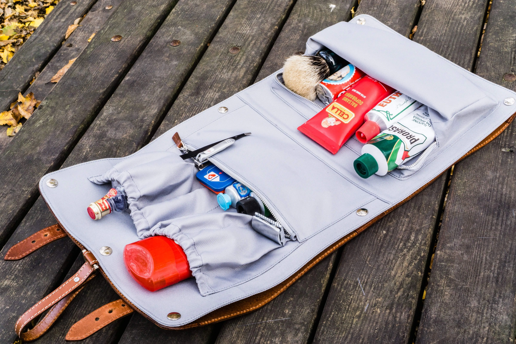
[request] Please give distance of the badger hair brush knot located at (310, 71) from the red tube of aftershave balm located at (344, 114).
(A) 2.9 in (B) 1.4 in (C) 2.0 in
[reply] A
[request] Estimate how far from the lens the badger hair brush knot is.
(A) 31.5 in (B) 3.8 in (C) 7.6 in (D) 15.5 in
[reply] A
[request] What's the distance between the small bottle with red cap located at (109, 202) and the spot at (381, 251)?
(A) 12.0 in (B) 6.5 in
[reply] A
[request] Give the depth of the red tube of aftershave balm located at (344, 114) relative to the camera.
(A) 30.4 in (B) 16.0 in
[reply] A
[request] camera to the small bottle with red cap located at (109, 202) distance pls
(A) 56.1 in (B) 27.6 in
[reply] B
